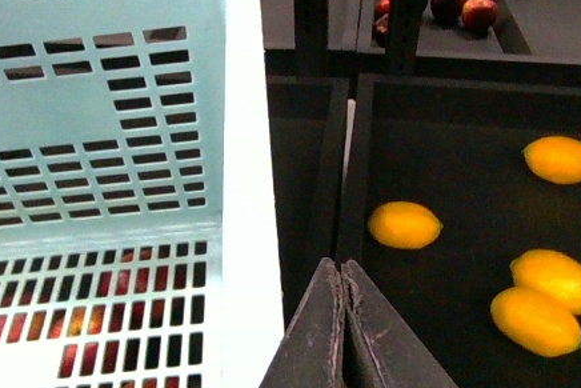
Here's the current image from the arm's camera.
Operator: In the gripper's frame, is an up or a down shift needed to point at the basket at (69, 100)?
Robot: down
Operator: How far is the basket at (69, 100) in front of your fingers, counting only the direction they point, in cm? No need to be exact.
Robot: roughly 23 cm
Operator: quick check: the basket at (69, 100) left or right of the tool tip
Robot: left
